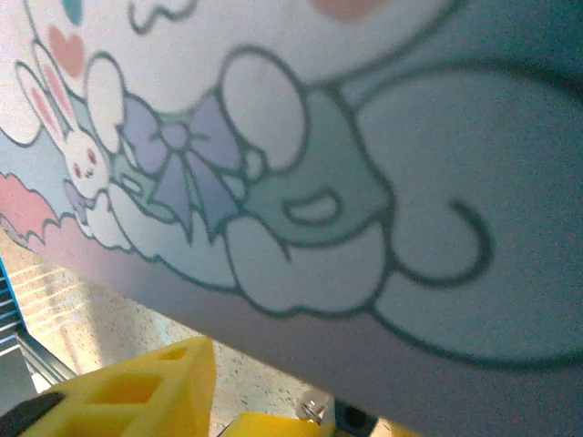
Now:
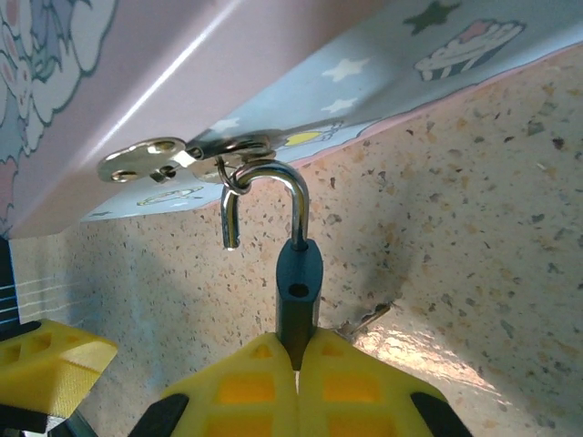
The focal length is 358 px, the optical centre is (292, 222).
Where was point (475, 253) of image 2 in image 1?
out of view
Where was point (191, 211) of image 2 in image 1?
hidden
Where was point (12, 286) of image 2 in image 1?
[3, 278]
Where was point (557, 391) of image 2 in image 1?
out of view
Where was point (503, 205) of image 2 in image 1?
out of view
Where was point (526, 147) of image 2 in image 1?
out of view
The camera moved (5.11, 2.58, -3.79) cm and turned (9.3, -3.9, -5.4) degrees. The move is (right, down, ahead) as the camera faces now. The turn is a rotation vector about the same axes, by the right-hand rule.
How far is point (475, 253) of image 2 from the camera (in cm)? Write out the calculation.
Same point in image 1: out of view, so can't triangulate
Depth by eye: about 9.0 cm
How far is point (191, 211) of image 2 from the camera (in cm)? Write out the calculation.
Same point in image 1: hidden, so can't triangulate
Depth by eye: about 17.4 cm
